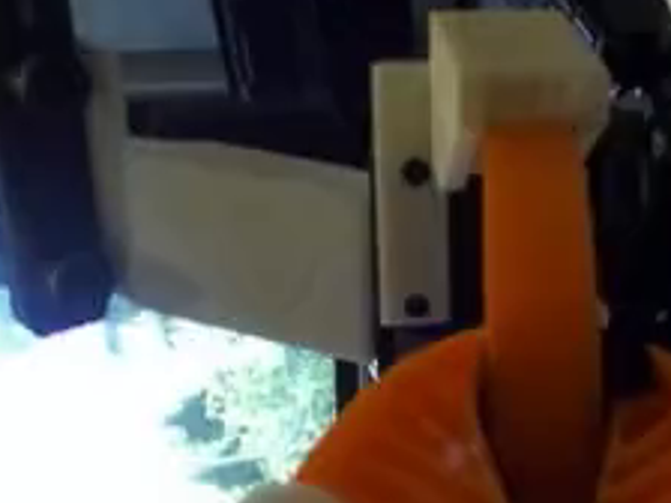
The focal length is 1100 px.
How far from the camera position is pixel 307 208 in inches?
13.35

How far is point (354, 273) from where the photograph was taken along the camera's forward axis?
1.105 feet

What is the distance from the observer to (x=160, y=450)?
3187 millimetres

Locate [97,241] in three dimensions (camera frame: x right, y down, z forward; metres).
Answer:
(-0.073, -0.003, 0.366)

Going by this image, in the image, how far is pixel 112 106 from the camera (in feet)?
1.172

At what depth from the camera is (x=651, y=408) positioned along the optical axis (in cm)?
17.1

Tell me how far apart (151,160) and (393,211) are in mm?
94

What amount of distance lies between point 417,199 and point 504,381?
0.122 m

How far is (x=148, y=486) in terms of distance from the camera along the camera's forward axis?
10.237 feet

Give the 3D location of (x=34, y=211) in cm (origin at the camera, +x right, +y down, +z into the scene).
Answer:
(-8.9, -1.1, 35.8)

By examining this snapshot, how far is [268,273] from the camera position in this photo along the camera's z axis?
1.139 ft

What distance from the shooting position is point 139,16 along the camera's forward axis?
138.68 inches

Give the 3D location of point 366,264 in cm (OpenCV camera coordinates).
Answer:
(1.0, 0.4, 33.4)

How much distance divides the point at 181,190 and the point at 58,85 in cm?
4.5

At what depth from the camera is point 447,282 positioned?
304 mm
